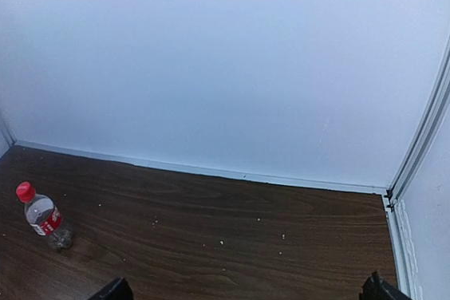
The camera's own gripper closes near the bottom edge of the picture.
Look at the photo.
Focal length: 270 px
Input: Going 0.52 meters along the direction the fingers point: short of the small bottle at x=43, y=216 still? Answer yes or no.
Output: No.
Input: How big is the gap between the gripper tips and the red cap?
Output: 0.431 meters.
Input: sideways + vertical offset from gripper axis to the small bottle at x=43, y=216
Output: 0.343 meters left / 0.159 meters down.
